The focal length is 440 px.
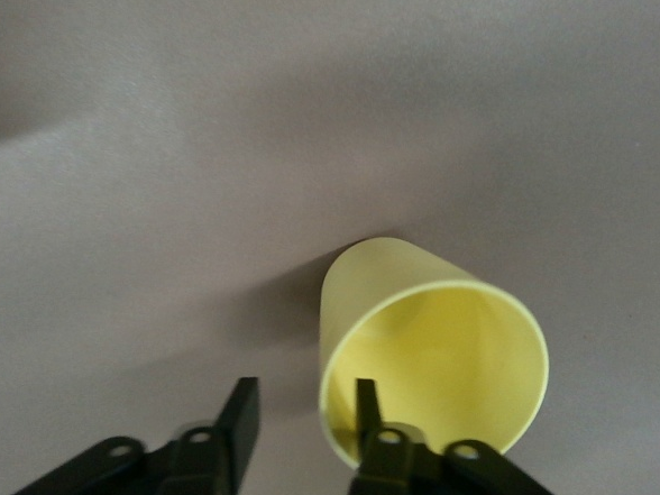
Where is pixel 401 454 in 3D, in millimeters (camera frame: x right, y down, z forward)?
(18, 53, 109)

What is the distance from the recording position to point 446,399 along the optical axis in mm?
172

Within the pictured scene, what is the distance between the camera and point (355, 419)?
0.15 m

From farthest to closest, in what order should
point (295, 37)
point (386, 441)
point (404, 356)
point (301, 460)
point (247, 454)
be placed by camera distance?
point (301, 460), point (404, 356), point (295, 37), point (247, 454), point (386, 441)

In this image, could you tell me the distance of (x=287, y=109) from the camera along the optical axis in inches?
7.26

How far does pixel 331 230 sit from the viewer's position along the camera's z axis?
20.2 centimetres

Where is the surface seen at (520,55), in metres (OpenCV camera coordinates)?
(0.084, -0.084, 0.191)

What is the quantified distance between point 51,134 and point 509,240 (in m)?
0.21

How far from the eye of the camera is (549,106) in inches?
7.86

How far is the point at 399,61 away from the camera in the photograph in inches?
7.28

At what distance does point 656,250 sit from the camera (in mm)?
232

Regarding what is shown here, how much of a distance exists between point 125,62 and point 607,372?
0.30 metres

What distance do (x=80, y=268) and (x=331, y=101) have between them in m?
0.13

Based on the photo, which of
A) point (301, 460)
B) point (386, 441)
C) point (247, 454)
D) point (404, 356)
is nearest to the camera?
point (386, 441)

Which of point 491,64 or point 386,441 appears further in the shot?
point 491,64

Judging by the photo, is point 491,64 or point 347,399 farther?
point 491,64

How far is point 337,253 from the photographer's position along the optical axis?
206mm

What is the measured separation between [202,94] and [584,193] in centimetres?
18.6

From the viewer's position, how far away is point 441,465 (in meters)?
0.11

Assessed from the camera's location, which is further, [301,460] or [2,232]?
[301,460]

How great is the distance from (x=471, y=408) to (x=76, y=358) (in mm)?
178

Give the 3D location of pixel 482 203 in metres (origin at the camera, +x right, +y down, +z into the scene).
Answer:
(0.073, -0.021, 0.209)

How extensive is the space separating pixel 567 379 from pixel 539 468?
0.07 m
